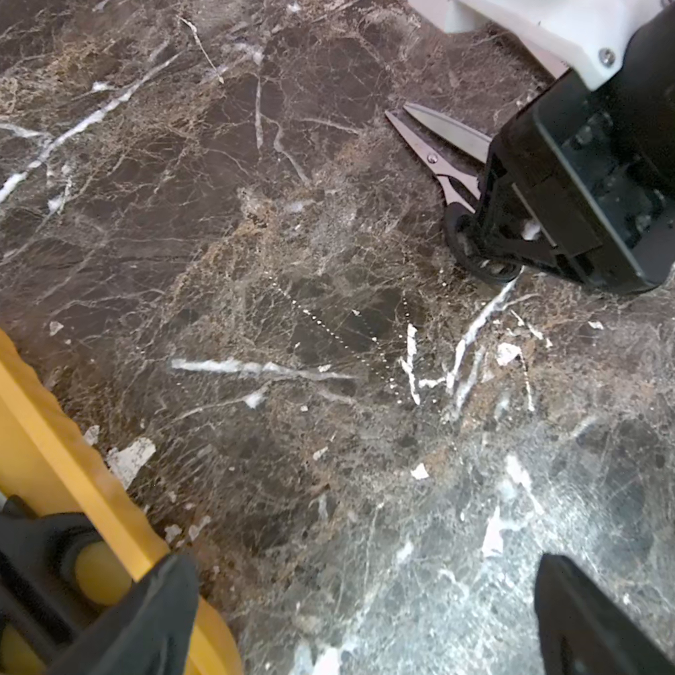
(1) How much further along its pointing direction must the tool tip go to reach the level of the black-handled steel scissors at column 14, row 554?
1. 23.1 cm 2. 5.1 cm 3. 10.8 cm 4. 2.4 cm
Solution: 2
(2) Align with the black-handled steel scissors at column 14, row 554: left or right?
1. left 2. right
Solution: 1
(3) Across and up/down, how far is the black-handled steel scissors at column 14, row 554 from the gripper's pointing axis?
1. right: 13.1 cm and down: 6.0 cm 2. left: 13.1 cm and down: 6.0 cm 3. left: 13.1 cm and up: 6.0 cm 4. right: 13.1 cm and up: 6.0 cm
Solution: 2
